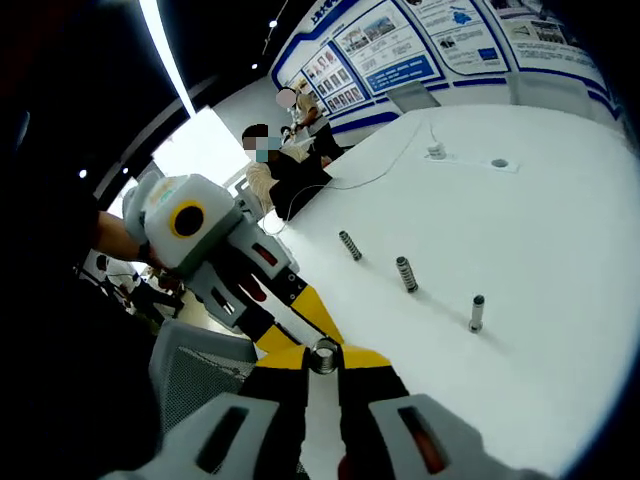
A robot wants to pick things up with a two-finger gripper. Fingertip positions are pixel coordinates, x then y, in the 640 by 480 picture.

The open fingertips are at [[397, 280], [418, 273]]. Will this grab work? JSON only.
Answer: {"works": true}

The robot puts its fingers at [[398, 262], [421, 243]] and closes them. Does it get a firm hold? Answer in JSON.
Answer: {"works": false, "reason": "misses"}

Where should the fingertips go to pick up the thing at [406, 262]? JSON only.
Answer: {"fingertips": [[393, 282], [421, 270]]}

